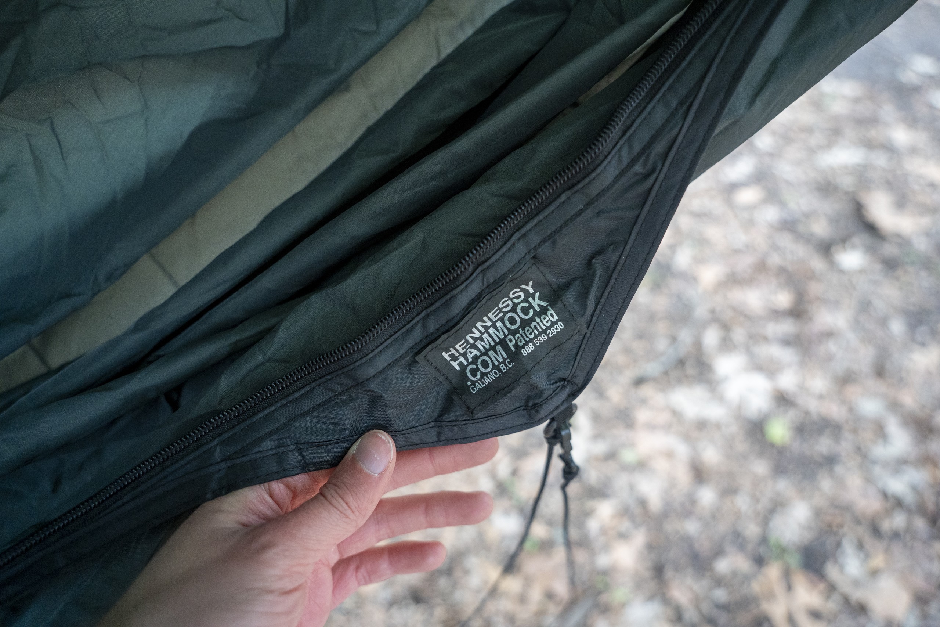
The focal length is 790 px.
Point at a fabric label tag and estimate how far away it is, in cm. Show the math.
Position in the image: (502, 338)
Edge pixels: (444, 382), (558, 297)
Size in the image = sqrt((558 - 444)**2 + (382 - 297)**2) = 142 px
Actual size ~ 6.0 cm
Depth = focal length * actual size / size in the image = 790 * 6.0 / 142 = 33.4 cm
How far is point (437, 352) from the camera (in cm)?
33.4
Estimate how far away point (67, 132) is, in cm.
33.9
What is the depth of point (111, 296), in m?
0.377
